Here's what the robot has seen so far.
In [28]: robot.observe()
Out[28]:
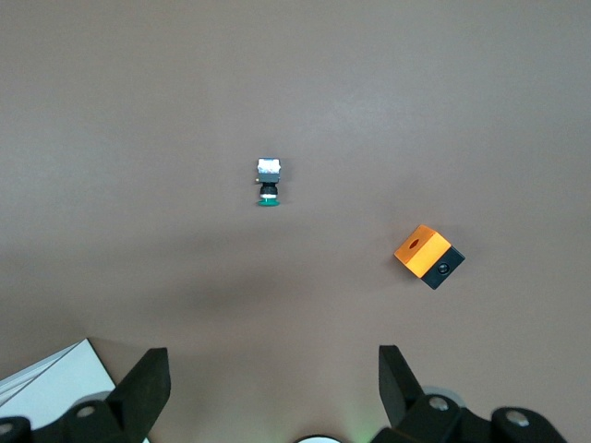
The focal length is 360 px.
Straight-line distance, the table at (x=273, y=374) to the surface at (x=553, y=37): 0.746 m.
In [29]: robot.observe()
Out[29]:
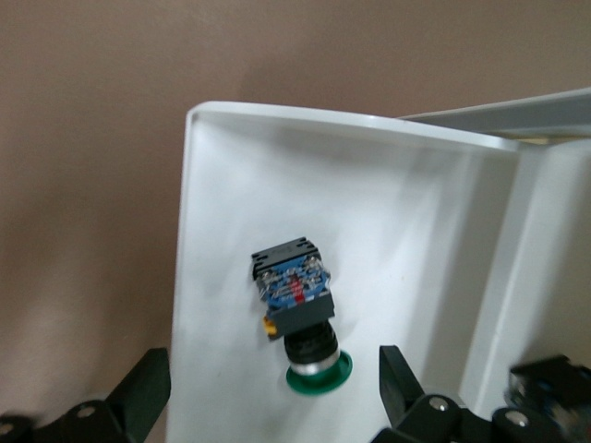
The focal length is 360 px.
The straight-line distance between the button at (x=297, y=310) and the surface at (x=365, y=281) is 0.071 m.
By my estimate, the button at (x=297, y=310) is 0.184 m from the camera.
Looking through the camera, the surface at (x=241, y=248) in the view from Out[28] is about 0.633 m away.
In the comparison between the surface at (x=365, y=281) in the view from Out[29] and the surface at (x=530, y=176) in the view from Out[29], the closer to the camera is the surface at (x=530, y=176) in the view from Out[29].
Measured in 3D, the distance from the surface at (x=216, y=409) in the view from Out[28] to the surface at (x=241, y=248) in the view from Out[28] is 0.327 m.
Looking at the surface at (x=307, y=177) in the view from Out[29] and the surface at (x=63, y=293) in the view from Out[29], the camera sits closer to the surface at (x=307, y=177) in the view from Out[29].
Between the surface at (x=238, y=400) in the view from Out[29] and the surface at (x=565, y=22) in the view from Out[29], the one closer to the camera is the surface at (x=238, y=400) in the view from Out[29].
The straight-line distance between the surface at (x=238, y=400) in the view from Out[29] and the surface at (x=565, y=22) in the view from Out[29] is 0.400 m.
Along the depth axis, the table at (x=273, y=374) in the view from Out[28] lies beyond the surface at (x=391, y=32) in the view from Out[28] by 0.108 m.
